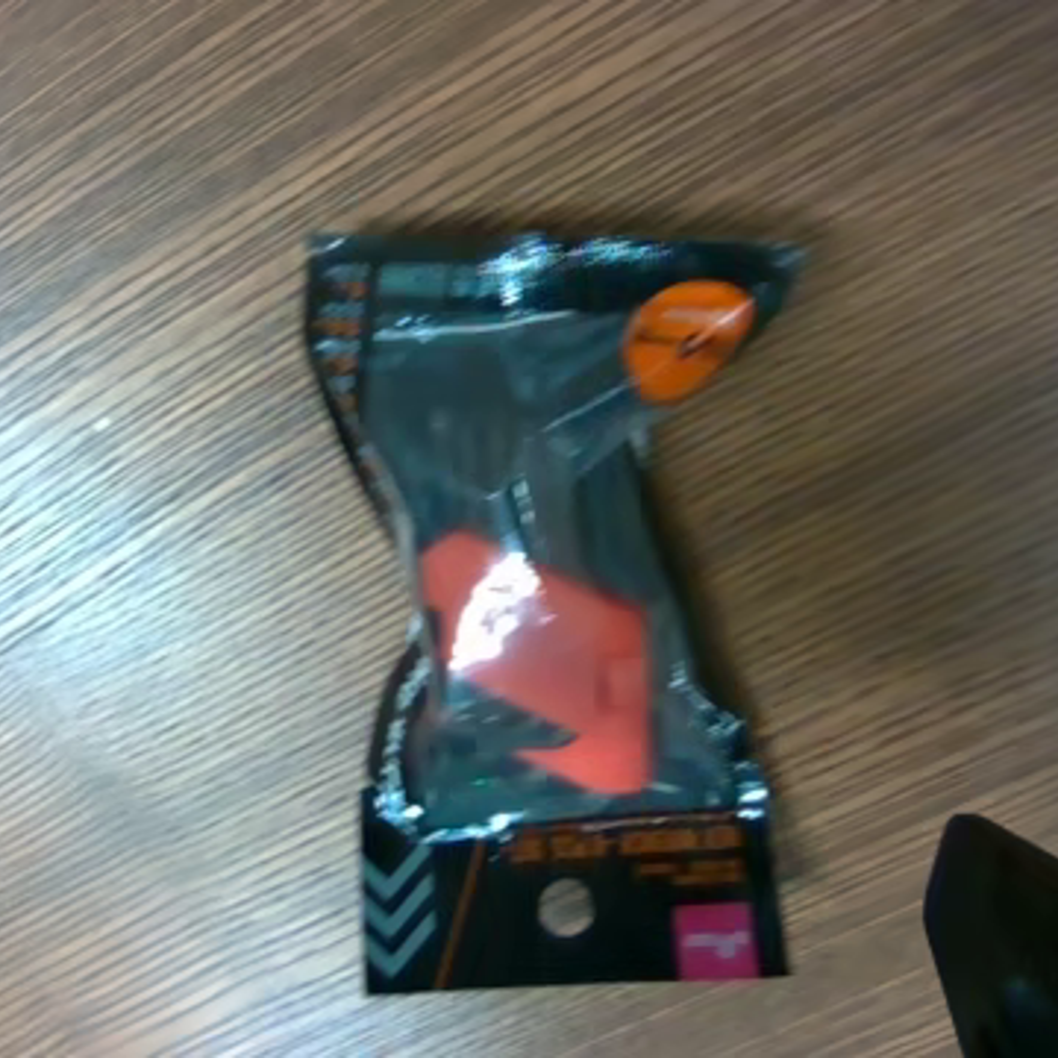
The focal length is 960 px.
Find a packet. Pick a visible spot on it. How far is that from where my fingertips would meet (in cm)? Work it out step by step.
Where the fingertips would meet: at (445, 868), depth ≈ 9.5 cm
Packet: at (565, 821), depth ≈ 18.6 cm
Forward = object depth − fingertip depth = 18.6 − 9.5 = 9.1 cm
Right of the fingertips ≈ 2.3 cm
Down from the fingertips ≈ 2.3 cm
Distance = √(forward² + right² + down²) = √(9.1² + 2.3² + 2.3²) = 9.7 cm
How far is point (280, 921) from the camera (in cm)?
20.1
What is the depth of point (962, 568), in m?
0.178
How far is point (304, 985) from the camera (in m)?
0.204
